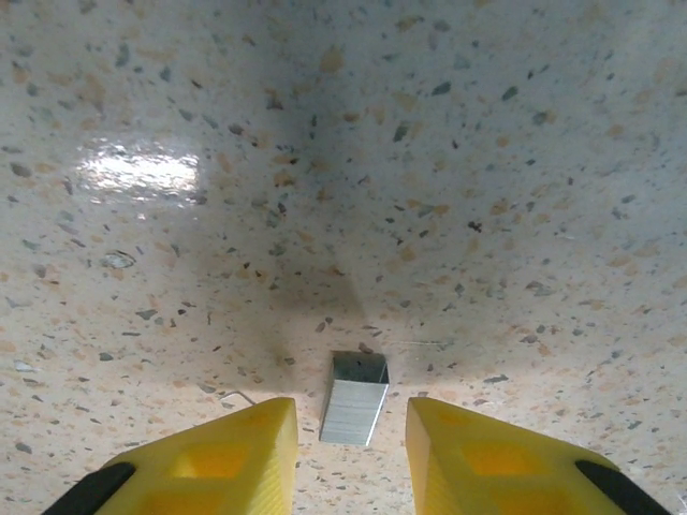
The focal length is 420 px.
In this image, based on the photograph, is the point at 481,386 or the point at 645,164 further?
the point at 481,386

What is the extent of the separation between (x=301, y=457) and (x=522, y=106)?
104 mm

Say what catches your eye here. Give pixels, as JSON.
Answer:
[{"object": "tiny bent wire", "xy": [246, 397]}]

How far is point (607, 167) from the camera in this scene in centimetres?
6.8

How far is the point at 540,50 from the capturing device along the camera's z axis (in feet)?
0.186

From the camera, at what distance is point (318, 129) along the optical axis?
0.062 metres

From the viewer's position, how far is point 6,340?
0.087 meters

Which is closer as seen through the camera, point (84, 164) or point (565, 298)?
point (84, 164)

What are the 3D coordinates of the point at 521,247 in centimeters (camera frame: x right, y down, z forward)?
(3.2, -0.3, 7.7)

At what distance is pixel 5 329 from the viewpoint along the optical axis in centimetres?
8.5

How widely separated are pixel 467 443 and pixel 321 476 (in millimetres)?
71

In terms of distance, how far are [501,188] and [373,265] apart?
0.026 meters

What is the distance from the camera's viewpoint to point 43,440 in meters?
0.109

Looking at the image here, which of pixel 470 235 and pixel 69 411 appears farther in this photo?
pixel 69 411

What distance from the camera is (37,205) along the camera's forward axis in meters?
0.068

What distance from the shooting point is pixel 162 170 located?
2.57 inches

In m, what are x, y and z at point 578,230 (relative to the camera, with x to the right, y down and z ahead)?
(0.042, -0.006, 0.075)
